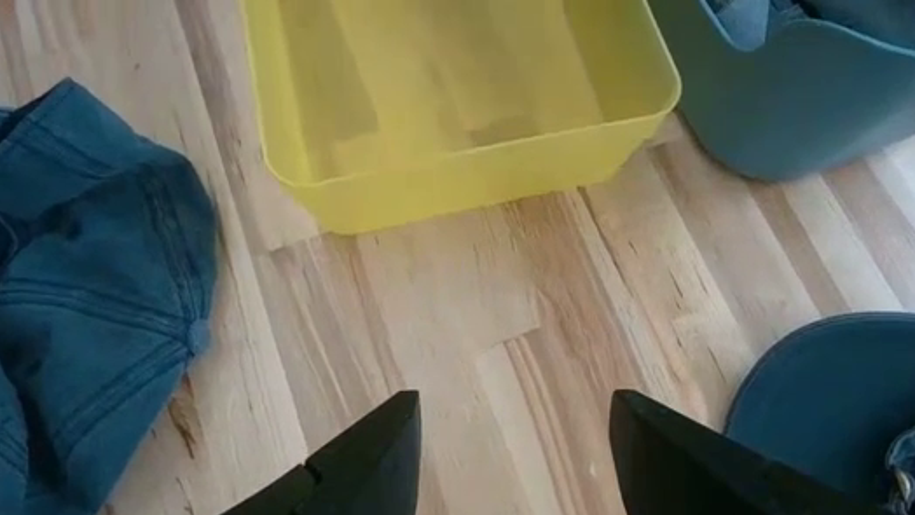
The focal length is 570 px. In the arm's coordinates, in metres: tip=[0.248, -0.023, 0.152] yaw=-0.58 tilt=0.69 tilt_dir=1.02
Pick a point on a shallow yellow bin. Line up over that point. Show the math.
Shallow yellow bin: at (447, 105)
Spot straight below the gripper: (499, 466)
Offset right in the image: about -0.027 m
Offset up in the image: about 0.200 m
Image right, in the arm's axes = (cos(yaw), sin(yaw)) = (cos(-0.58), sin(-0.58)) = (0.836, -0.548)
Image up, in the arm's axes = (-sin(yaw), cos(yaw)) = (0.548, 0.836)
Move = offset right * image right + offset up * image up = -0.027 * (0.836, -0.548) + 0.200 * (0.548, 0.836) = (0.087, 0.182) m
Target = tip + move = (0.248, -0.023) + (0.087, 0.182) = (0.335, 0.159) m
Distance to move = sqrt(0.087^2 + 0.182^2) = 0.202 m
Lined up before moving (within 0.02 m)? 0.202 >= 0.02, so no
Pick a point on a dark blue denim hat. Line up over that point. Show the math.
Dark blue denim hat: at (60, 217)
Spot straight below the gripper: (499, 466)
Offset right in the image: about -0.209 m
Offset up in the image: about 0.112 m
Image right, in the arm's axes = (cos(yaw), sin(yaw)) = (cos(-0.58), sin(-0.58)) = (0.836, -0.548)
Image up, in the arm's axes = (-sin(yaw), cos(yaw)) = (0.548, 0.836)
Move = offset right * image right + offset up * image up = -0.209 * (0.836, -0.548) + 0.112 * (0.548, 0.836) = (-0.113, 0.208) m
Target = tip + move = (0.248, -0.023) + (-0.113, 0.208) = (0.135, 0.185) m
Distance to move = sqrt((-0.113)^2 + 0.208^2) = 0.237 m
Lined up before moving (within 0.02 m)? 0.237 >= 0.02, so no
